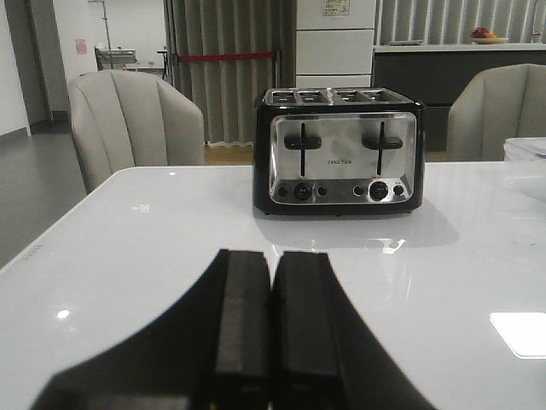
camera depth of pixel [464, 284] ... 0.472 meters
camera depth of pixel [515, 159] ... 0.766 meters
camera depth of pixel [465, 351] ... 0.374 meters
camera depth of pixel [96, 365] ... 0.065 meters
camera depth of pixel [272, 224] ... 0.636 meters
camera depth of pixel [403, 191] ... 0.632 meters
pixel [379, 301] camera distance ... 0.445 meters
